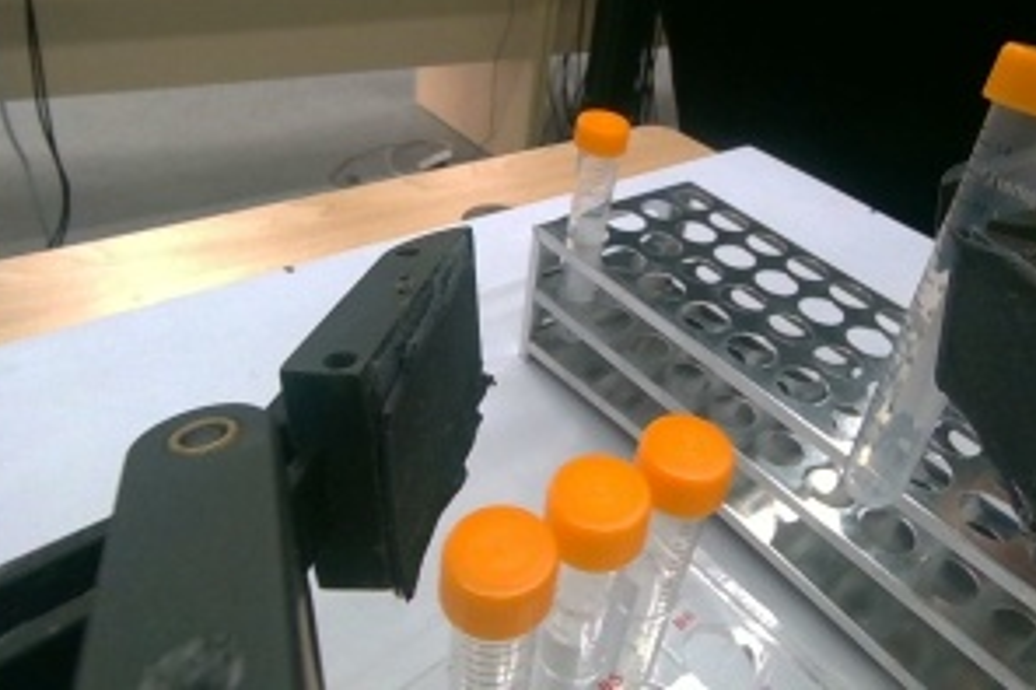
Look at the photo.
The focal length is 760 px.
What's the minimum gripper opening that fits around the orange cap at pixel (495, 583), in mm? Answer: 20 millimetres.
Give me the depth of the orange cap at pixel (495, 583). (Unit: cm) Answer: 12.7 centimetres.
